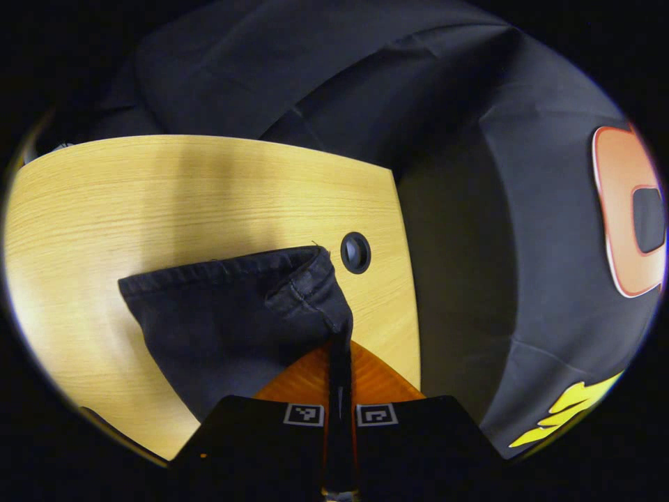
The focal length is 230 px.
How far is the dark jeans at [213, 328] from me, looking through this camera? About 6.1 inches.
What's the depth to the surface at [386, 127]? About 16.2 inches.
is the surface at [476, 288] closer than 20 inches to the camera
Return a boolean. True
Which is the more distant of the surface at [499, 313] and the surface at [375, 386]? The surface at [499, 313].
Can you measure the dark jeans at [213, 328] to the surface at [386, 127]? About 19.9 inches.
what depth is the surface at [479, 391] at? About 11.8 inches.
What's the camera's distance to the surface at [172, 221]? About 6.3 inches.
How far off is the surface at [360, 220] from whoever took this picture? About 13.3 inches.
